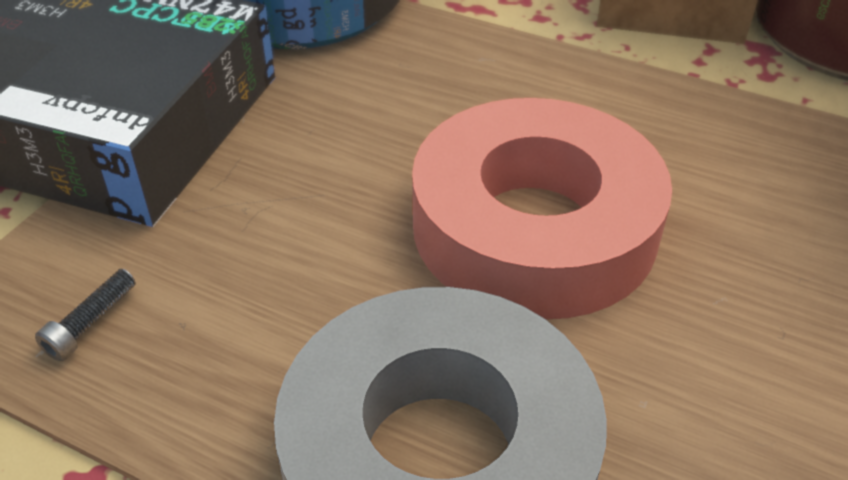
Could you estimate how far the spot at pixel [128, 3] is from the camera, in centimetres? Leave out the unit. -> 27.9
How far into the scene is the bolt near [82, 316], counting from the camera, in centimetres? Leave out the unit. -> 21.7
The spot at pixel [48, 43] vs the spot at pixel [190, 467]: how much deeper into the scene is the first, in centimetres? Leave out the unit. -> 6.7
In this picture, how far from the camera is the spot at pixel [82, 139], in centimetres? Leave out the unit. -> 23.2
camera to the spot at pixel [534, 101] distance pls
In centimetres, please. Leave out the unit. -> 25.9
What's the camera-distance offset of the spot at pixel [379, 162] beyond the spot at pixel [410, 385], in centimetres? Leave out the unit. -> 6.7
